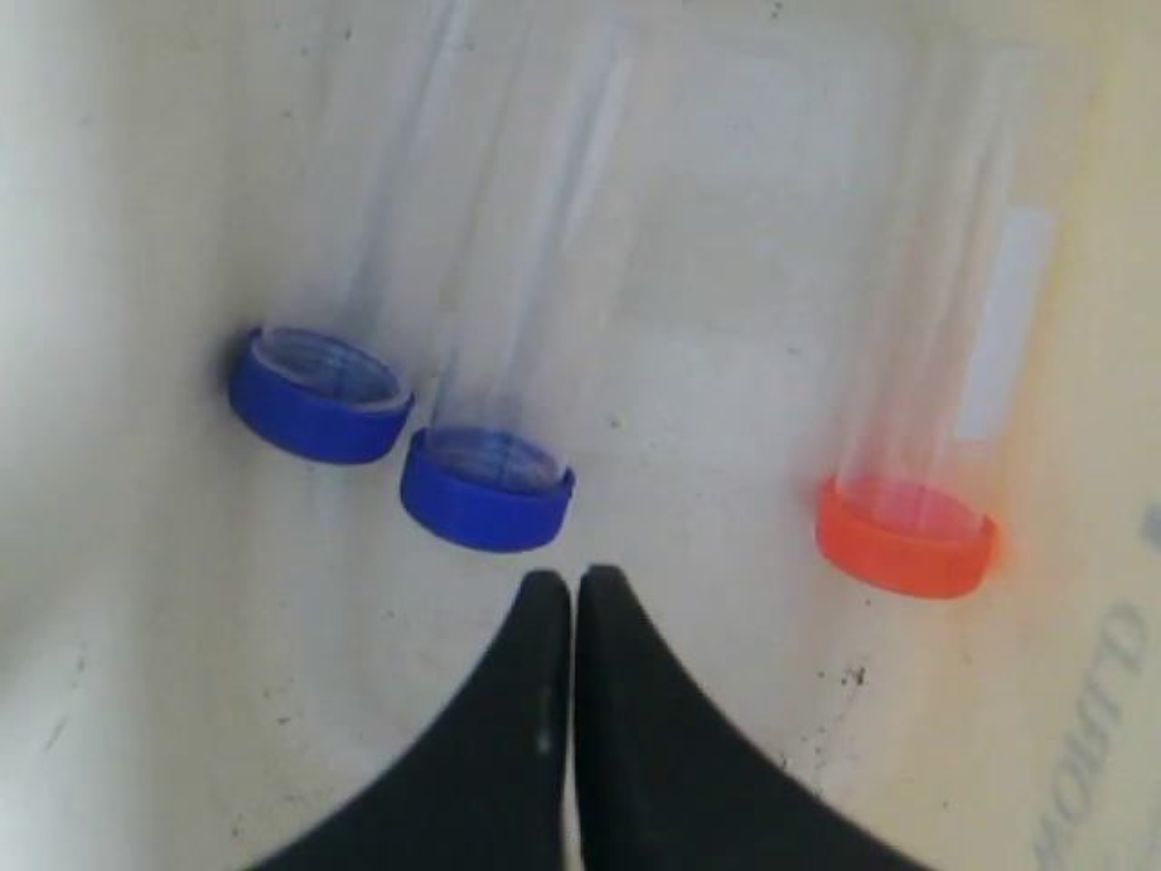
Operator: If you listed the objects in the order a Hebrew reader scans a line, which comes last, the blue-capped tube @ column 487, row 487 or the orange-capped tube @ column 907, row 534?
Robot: the blue-capped tube
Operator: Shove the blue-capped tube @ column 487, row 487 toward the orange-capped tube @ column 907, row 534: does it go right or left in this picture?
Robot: right
